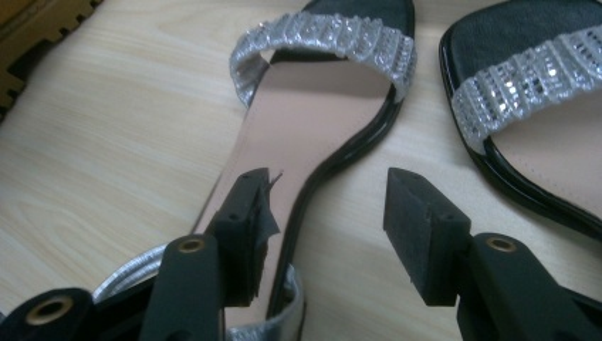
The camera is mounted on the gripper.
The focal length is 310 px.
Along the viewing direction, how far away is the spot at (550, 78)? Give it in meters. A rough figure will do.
0.12 meters.
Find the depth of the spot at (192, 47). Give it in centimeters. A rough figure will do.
23 centimeters.
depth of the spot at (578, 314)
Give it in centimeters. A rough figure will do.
5 centimeters.
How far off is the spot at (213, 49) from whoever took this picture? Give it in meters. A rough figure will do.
0.23 meters.
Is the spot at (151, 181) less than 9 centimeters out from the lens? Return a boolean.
False
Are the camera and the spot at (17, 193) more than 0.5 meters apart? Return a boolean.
False
